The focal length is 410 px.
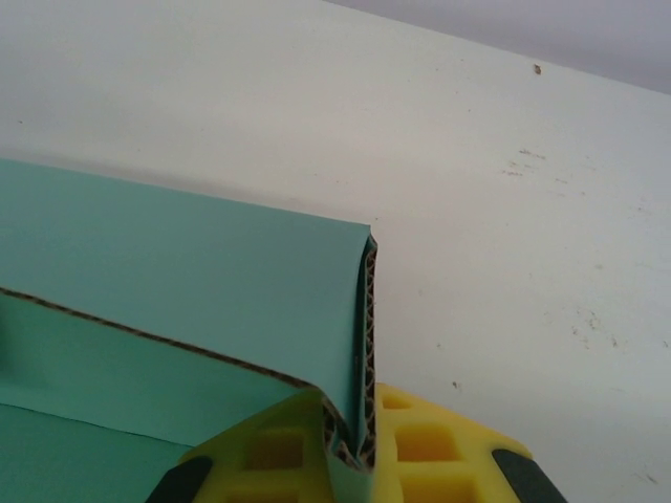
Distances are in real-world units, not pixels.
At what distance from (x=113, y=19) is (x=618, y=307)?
1.278ft

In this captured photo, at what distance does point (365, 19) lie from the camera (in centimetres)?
36.0

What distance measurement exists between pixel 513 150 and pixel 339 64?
0.148m

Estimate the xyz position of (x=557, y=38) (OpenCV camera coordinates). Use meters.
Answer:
(0.210, -0.203, 0.387)

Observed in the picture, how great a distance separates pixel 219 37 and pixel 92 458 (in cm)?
28.5

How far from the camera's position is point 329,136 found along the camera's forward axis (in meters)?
0.273

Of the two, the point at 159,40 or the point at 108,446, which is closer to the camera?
the point at 108,446

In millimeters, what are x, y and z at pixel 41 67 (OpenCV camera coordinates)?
(-185, -115, 254)

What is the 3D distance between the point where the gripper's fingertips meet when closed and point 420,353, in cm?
11.8

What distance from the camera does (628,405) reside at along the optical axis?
0.693ft

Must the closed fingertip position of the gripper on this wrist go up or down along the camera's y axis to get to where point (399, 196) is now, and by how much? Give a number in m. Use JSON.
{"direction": "up", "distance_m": 0.070}

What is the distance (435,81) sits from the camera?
332 millimetres

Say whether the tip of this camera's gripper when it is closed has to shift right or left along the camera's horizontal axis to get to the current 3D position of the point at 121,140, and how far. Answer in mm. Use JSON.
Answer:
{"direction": "left", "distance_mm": 126}

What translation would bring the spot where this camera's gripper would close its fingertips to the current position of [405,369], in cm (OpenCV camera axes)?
(3.2, 2.2, 10.4)

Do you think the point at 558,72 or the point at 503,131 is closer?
the point at 503,131

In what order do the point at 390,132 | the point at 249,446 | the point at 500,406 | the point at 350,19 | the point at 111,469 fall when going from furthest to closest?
1. the point at 350,19
2. the point at 390,132
3. the point at 500,406
4. the point at 111,469
5. the point at 249,446

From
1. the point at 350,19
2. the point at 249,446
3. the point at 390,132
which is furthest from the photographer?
the point at 350,19

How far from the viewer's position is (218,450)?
6.7 centimetres

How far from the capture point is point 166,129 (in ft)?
0.813

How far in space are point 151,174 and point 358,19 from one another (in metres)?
0.241

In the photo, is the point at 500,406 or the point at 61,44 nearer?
the point at 500,406

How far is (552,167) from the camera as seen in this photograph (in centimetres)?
30.4

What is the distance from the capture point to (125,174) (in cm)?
22.4

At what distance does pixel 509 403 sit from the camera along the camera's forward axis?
0.651 feet

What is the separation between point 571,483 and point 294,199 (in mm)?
197

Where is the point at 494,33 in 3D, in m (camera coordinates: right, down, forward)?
(0.151, -0.211, 0.392)

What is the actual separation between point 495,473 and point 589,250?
0.253 m
